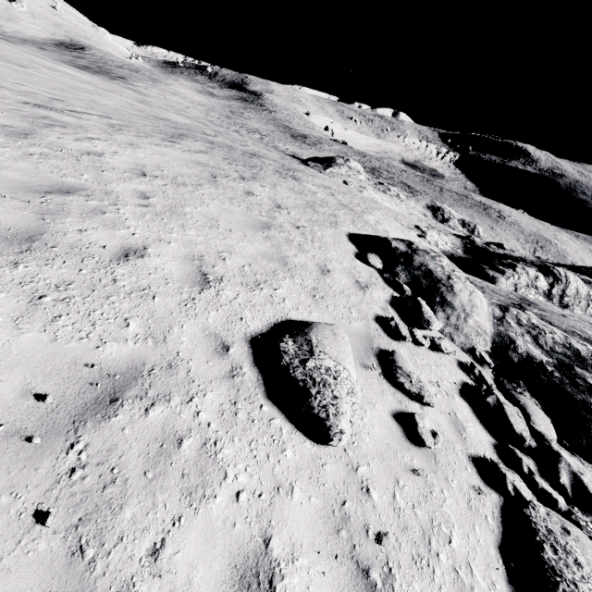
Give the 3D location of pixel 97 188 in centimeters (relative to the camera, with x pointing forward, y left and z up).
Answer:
(557, 374, 203)

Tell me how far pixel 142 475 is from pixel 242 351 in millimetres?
1779

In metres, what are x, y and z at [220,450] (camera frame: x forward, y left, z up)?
(2.87, 0.73, -1.49)

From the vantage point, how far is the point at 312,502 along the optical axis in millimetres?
2893

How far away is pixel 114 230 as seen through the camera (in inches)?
185

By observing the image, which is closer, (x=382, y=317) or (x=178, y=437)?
(x=178, y=437)

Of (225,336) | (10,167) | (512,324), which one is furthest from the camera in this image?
(512,324)

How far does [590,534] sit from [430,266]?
673 cm

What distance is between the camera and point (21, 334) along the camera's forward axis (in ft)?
9.23

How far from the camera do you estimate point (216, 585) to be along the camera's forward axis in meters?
2.14

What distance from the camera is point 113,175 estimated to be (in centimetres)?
631

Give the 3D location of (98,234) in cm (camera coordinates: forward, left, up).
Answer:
(445, 297, 92)

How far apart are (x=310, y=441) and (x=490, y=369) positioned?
660 cm

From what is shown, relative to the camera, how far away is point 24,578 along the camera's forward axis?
177 cm

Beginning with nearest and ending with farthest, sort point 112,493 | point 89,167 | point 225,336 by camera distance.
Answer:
point 112,493
point 225,336
point 89,167

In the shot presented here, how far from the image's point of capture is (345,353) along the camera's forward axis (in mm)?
4547

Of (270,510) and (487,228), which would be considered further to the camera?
(487,228)

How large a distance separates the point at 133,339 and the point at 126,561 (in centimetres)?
199

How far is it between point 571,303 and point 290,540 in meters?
23.0

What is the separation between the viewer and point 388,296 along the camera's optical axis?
8.00 m

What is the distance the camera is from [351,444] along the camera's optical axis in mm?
3648

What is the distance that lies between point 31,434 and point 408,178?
206 ft
